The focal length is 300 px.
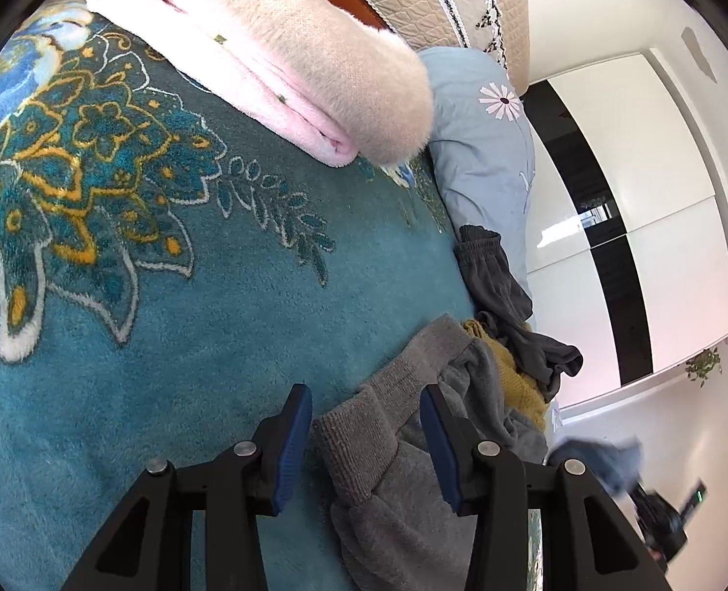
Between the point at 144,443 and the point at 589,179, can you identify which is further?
the point at 589,179

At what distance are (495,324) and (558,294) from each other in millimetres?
1494

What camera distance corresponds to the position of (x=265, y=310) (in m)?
0.144

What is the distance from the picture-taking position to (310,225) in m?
0.207

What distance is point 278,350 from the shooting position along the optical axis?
5.61 inches

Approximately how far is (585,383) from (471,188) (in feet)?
5.986

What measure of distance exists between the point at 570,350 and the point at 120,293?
0.617 metres

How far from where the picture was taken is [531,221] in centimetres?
160.8

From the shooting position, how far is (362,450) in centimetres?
12.6

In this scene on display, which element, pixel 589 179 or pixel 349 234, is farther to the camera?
pixel 589 179

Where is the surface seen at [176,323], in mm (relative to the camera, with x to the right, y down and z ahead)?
(-73, 10, 101)

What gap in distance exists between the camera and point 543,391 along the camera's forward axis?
1.522ft

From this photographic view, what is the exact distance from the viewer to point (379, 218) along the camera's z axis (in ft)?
1.058

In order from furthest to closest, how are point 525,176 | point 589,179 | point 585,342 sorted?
point 585,342
point 589,179
point 525,176

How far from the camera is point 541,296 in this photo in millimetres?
1682

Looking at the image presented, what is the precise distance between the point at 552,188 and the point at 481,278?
1.460m

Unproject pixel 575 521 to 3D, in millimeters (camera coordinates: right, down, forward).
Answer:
(49, 51, 41)

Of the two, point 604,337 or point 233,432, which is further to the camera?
point 604,337

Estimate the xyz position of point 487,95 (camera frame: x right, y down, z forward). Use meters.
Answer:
(0.339, -0.560, 0.647)

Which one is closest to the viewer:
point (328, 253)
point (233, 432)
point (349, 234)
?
point (233, 432)

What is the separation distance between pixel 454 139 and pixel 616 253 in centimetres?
153.1

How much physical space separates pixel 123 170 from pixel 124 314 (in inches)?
2.65

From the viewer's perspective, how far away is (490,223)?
2.248 feet
